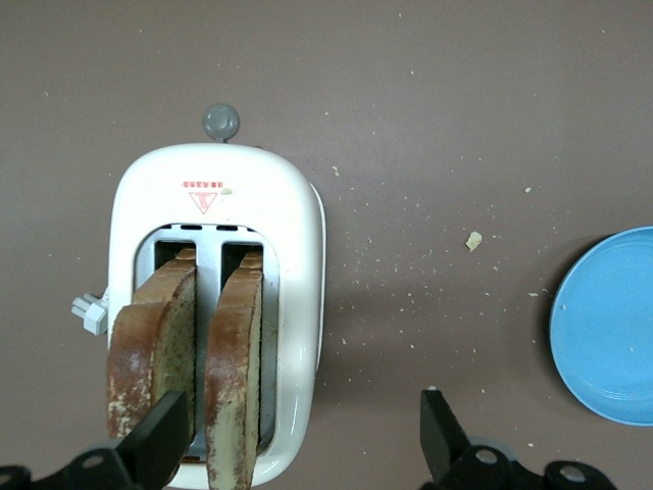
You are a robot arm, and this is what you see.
**Which side of the fingers is the blue plate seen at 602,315 on, and how far over? No need to be exact. Tell me briefly.**
Just about 11 inches right.

**What forward advance puts the fingertips level with the blue plate? No need to be exact. Tell me briefly.**
9 inches in the pointing direction.

**the slice seen at 232,375 less than 0.71 inches from the end effector fingertips**
nope

